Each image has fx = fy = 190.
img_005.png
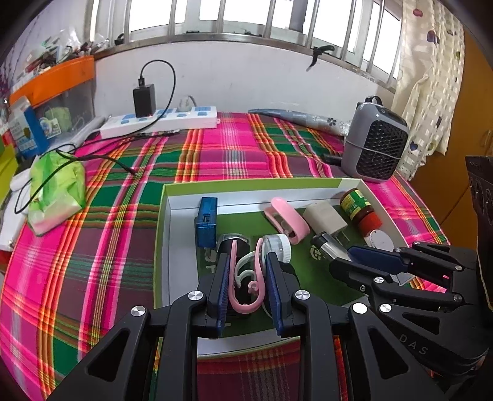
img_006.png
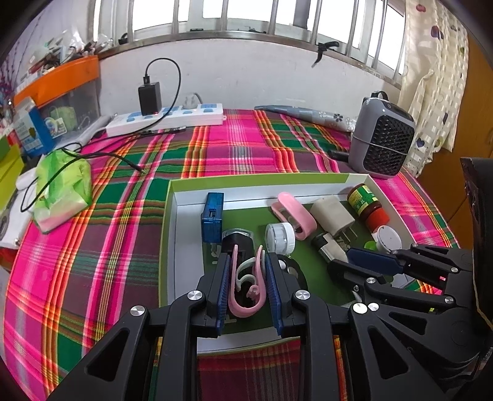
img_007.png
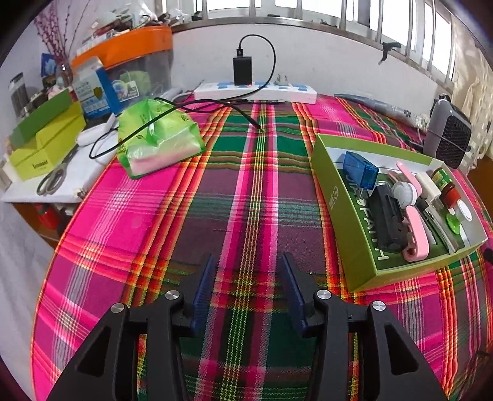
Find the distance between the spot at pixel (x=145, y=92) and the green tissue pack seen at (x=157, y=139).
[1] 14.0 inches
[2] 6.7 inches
1
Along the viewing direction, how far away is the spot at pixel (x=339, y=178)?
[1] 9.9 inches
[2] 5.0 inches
2
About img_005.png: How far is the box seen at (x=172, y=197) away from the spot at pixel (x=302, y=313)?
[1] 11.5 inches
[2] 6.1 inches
2
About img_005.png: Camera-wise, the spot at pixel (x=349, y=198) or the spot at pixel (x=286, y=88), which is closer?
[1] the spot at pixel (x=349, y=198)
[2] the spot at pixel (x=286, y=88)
1
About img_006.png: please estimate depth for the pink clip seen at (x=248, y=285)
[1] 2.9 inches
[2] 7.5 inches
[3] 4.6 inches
3
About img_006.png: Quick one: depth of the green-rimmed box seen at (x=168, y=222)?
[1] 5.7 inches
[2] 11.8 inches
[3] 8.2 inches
1
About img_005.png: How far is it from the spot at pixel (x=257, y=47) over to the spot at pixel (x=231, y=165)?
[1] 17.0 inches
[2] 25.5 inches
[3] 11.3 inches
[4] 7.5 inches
1
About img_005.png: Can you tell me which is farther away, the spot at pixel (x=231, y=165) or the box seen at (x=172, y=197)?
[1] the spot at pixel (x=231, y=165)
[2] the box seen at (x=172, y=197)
1
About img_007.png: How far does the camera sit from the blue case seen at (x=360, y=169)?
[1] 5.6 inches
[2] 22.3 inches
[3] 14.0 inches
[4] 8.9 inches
1
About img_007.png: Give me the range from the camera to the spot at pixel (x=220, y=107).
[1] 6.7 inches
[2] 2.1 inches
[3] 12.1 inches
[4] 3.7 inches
3
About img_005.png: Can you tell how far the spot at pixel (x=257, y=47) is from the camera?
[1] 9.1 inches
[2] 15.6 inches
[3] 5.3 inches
2
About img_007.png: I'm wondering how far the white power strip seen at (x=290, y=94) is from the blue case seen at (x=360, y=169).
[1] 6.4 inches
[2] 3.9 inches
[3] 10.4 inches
3
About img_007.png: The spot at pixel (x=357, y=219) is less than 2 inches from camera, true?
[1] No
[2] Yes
1
